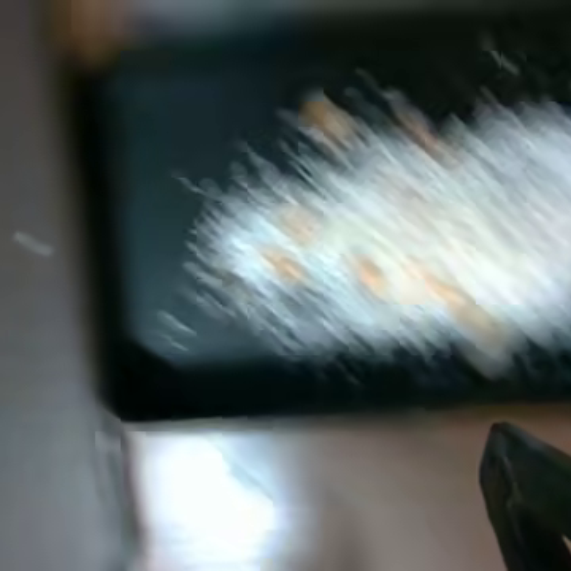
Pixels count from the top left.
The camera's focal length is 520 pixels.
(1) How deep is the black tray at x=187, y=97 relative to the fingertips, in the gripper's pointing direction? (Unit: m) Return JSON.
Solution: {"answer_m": 0.218}
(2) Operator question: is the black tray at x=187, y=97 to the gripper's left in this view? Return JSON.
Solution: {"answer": true}
